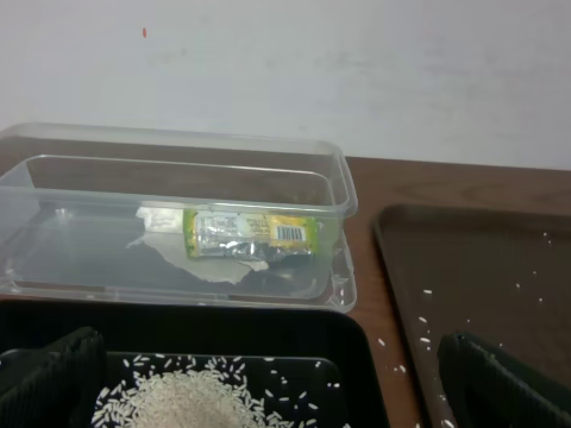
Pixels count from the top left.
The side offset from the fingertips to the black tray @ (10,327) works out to 0.182 meters left.
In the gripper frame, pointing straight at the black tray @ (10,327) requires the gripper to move down.
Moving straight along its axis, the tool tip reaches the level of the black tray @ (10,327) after 0.133 meters.
